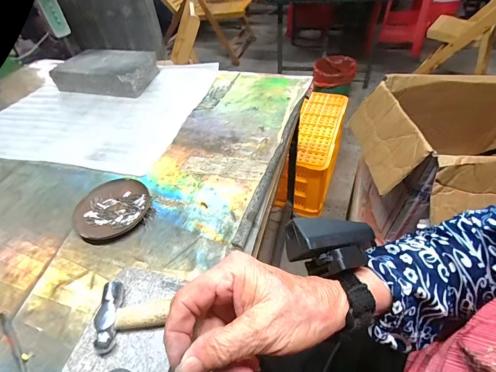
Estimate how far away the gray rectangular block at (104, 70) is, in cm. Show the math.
Endpoints: (51, 70), (156, 75)
True size ≈ 28.3 cm
Size in the image = √((156 − 51)² + (75 − 70)²) = 105 px
Focal length ≈ 280 px
Distance = focal length × true size ÷ size in the image = 280 × 28.3 ÷ 105 = 75.5 cm
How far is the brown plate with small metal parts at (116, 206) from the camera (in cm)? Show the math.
Endpoints: (73, 229), (149, 191)
True size ≈ 13.4 cm
Size in the image = √((149 − 73)² + (229 − 191)²) = 85 px
Distance = focal length × true size ÷ size in the image = 280 × 13.4 ÷ 85 = 44.1 cm
